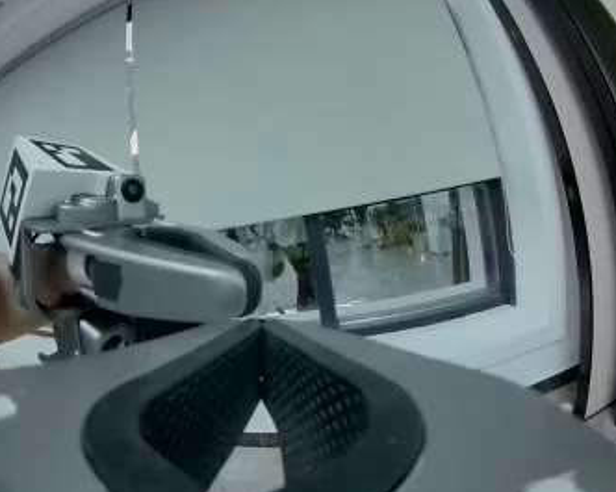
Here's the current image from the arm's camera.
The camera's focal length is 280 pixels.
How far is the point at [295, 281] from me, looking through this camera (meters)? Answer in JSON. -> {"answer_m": 1.381}
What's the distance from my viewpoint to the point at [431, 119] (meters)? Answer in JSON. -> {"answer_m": 1.119}
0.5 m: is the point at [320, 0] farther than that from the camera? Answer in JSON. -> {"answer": true}
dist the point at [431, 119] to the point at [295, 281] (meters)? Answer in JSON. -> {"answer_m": 0.971}
